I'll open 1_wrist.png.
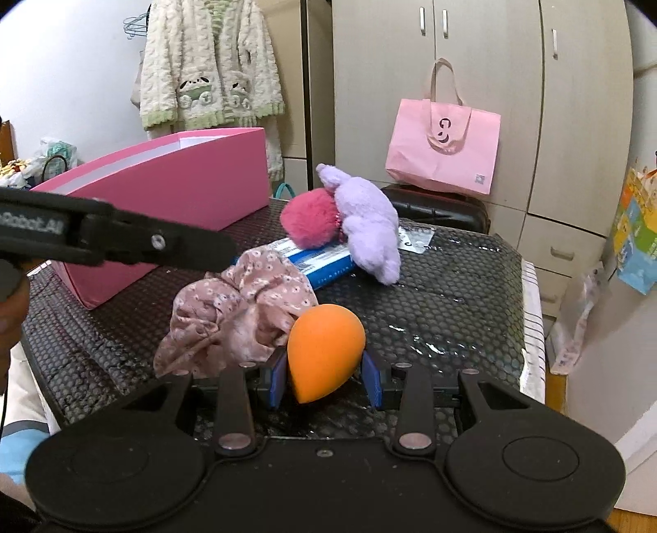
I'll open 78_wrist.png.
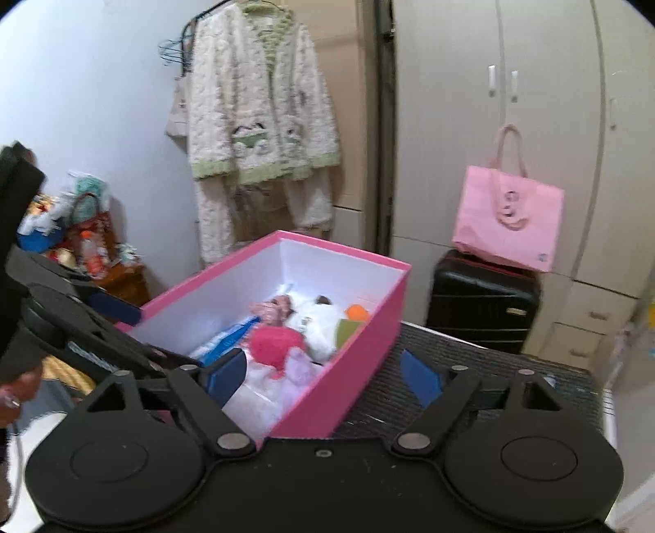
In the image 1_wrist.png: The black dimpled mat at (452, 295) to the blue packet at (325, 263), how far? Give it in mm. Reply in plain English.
110 mm or so.

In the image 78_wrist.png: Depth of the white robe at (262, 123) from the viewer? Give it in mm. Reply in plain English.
Maybe 843 mm.

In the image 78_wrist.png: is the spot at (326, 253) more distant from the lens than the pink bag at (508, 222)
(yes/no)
No

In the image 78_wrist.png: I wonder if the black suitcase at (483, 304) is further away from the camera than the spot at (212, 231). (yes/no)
No

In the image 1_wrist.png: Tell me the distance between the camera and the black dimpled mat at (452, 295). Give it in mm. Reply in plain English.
Around 240 mm.

